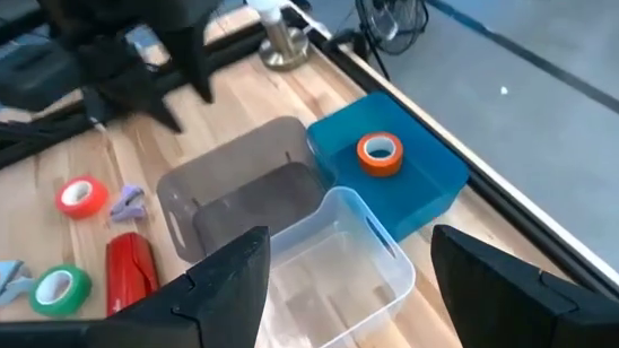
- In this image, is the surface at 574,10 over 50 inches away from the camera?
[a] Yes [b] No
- a
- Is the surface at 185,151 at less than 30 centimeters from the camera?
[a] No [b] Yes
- a
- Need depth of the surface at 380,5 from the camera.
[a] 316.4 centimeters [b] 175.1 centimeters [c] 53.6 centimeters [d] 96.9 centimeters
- b
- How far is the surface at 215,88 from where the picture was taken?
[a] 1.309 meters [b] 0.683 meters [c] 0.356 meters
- b
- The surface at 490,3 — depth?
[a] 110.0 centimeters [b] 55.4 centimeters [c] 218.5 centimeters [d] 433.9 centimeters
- c
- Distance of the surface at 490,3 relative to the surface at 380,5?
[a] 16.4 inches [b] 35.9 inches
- b
